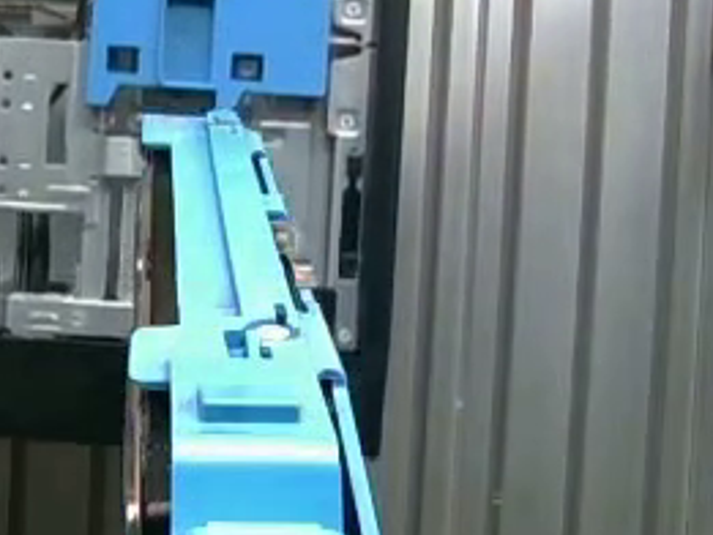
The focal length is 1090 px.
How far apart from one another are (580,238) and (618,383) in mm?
76

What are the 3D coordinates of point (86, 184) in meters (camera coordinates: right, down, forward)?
(-0.094, -0.029, 0.368)

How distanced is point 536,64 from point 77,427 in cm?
31.5

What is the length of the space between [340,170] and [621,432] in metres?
0.273

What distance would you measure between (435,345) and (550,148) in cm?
11.4

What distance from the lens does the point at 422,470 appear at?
0.567m

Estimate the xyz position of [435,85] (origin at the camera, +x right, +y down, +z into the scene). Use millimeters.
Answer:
(38, -92, 556)

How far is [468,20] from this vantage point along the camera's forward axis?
0.556m

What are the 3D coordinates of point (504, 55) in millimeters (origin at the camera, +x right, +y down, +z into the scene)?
(72, -107, 560)

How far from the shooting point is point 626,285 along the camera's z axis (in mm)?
579

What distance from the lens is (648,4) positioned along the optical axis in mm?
571

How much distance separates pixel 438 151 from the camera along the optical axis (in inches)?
21.97

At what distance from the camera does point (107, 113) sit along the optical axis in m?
0.366

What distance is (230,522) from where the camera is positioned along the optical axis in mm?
103

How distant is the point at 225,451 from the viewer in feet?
0.342

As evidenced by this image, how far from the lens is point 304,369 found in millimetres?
118

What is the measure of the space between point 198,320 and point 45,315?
24.6cm

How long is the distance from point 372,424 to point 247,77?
0.126 m
